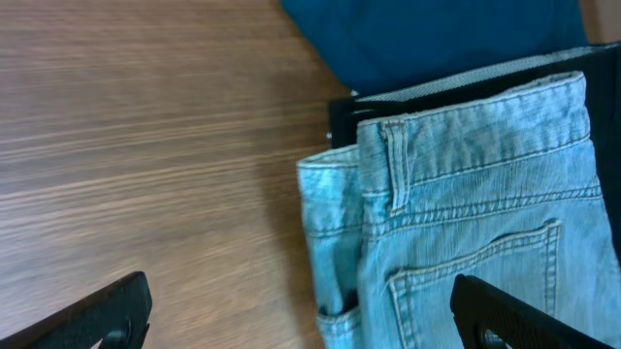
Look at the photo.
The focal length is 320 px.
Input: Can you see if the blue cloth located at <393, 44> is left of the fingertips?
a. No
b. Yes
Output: a
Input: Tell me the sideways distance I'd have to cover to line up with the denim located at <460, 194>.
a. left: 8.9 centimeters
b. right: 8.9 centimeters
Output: b
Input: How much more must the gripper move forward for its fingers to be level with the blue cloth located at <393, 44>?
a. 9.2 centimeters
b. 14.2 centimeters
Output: b
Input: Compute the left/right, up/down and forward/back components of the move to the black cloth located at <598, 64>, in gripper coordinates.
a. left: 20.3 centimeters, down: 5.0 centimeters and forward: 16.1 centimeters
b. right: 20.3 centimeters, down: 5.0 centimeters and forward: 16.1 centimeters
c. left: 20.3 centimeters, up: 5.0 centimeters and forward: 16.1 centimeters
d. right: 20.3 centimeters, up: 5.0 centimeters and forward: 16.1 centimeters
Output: d
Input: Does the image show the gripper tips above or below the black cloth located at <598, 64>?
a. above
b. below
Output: b
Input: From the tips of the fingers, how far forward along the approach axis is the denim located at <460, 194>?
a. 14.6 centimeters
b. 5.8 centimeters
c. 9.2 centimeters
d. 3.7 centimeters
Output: c
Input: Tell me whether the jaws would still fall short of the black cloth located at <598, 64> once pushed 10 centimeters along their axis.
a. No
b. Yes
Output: b
